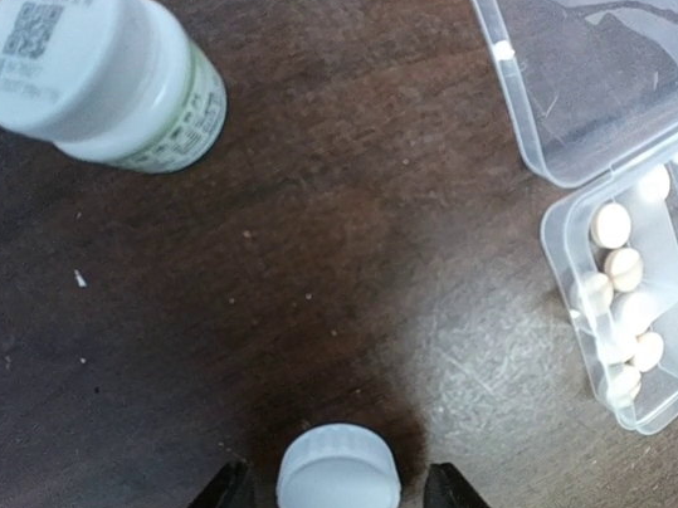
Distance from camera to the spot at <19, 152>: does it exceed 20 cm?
no
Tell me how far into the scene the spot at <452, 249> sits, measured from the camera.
approx. 9.4 cm
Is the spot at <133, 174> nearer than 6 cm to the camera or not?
no
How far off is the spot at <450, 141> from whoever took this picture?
approx. 9.2 cm
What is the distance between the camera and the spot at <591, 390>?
approx. 9.9 cm
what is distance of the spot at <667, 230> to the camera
approx. 9.3 cm
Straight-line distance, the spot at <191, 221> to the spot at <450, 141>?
approx. 6.2 cm
